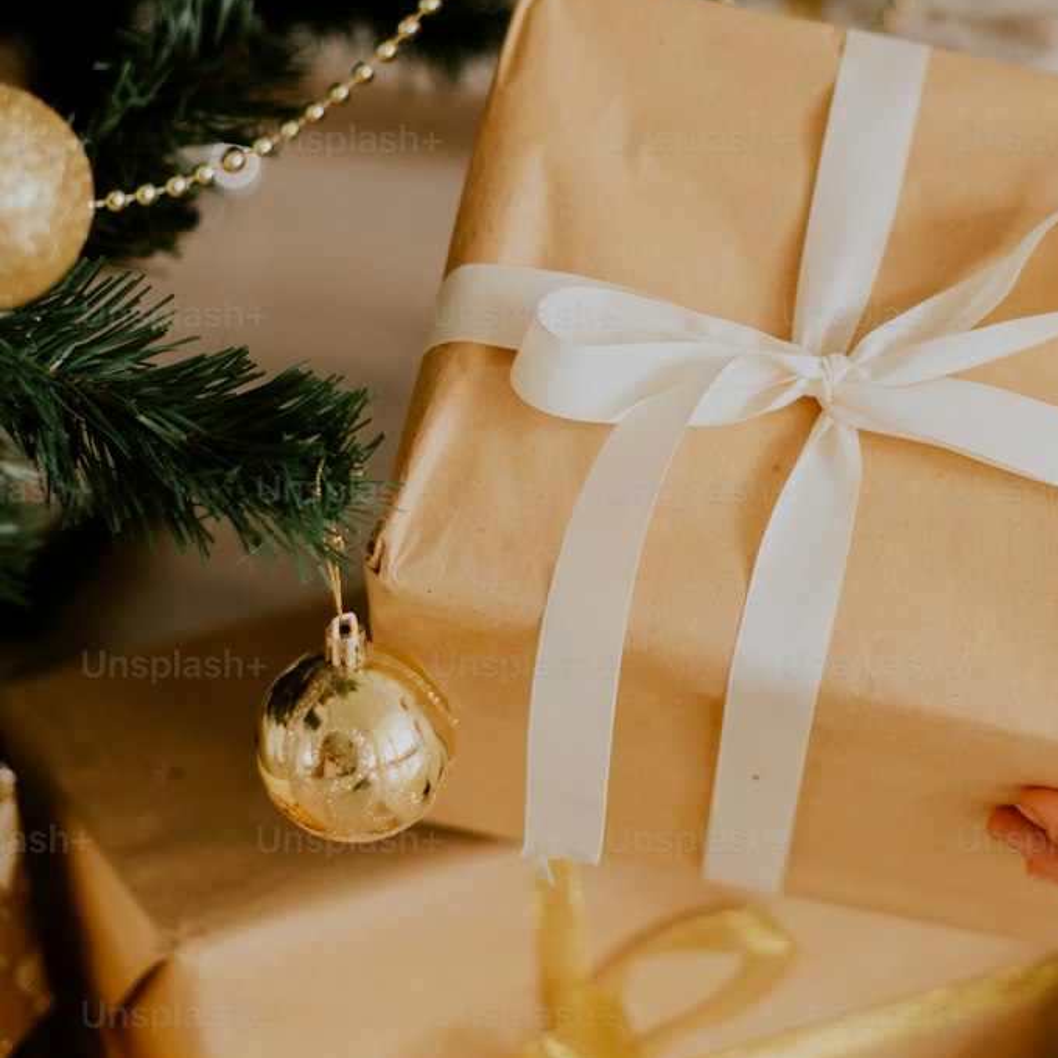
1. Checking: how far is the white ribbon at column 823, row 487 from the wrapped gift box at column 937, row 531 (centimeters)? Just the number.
3.6
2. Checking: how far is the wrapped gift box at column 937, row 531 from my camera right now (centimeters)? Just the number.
75.4
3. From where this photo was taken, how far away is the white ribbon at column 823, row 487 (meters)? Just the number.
0.753
